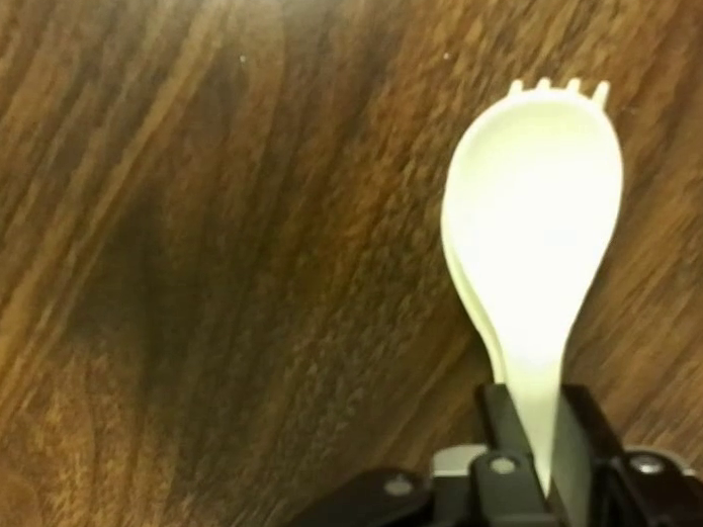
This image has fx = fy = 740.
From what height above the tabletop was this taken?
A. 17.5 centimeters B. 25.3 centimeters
A
